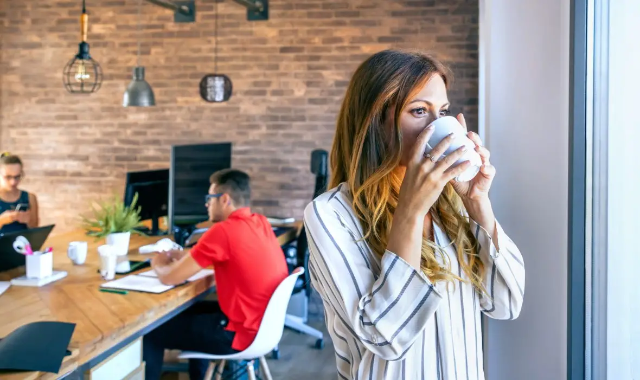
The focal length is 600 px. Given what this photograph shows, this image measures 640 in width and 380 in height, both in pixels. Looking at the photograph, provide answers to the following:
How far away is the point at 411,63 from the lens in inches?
47.4

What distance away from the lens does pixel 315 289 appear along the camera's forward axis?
1.25 m

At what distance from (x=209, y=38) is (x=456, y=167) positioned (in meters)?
4.36

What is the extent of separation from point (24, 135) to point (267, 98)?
2310 mm

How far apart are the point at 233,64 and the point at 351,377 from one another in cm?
420

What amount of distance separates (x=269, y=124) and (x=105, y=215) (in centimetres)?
198

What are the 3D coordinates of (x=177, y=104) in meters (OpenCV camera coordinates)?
(-1.24, -0.74, 5.19)

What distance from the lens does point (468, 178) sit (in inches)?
45.4

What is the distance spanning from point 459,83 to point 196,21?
228 centimetres

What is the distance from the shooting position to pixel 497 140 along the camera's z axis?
179 centimetres

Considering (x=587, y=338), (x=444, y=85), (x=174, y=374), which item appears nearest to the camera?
(x=444, y=85)

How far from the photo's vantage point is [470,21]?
4.73 meters

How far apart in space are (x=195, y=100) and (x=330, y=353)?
2.45 m

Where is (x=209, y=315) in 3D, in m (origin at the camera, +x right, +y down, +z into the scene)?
(-0.51, 0.58, 2.75)

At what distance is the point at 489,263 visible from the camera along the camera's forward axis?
1.27 metres

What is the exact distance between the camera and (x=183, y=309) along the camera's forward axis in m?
2.60

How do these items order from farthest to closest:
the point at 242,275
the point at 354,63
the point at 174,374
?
the point at 354,63, the point at 174,374, the point at 242,275

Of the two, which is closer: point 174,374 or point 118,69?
point 174,374

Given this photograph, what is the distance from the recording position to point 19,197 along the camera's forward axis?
175 inches

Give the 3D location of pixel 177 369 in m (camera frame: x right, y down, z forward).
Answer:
(-0.87, 1.09, 3.63)

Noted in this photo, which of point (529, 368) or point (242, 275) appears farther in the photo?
point (242, 275)

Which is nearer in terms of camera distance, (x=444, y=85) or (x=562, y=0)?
(x=444, y=85)

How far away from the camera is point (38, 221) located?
504 cm
